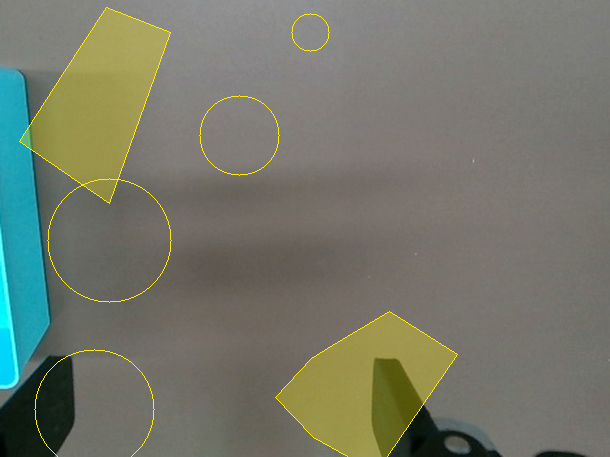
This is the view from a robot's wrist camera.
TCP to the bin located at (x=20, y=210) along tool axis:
34.3cm
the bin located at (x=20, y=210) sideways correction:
22.9cm left
